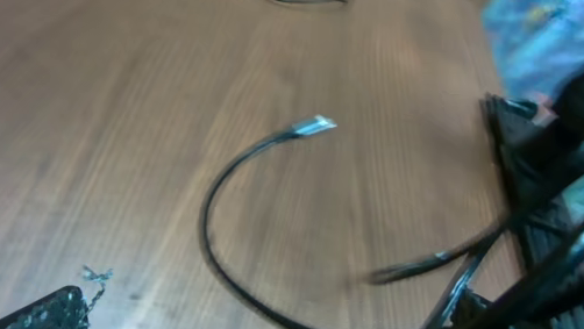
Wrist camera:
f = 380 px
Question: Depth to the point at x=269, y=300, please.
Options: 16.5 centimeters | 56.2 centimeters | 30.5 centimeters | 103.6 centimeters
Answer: 30.5 centimeters

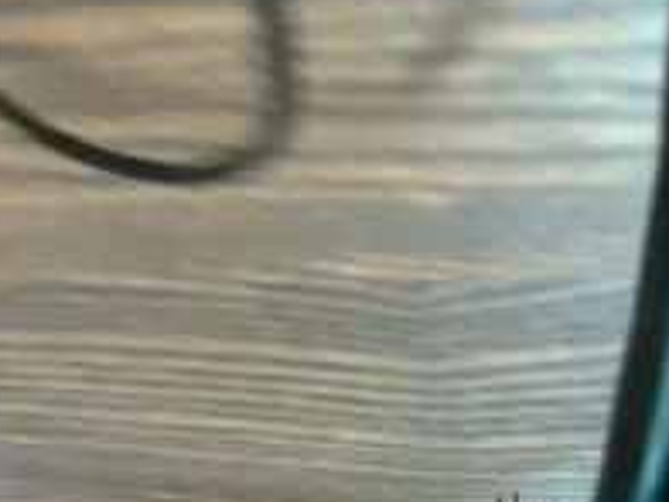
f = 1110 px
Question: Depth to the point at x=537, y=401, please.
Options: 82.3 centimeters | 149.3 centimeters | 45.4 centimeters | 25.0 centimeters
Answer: 25.0 centimeters

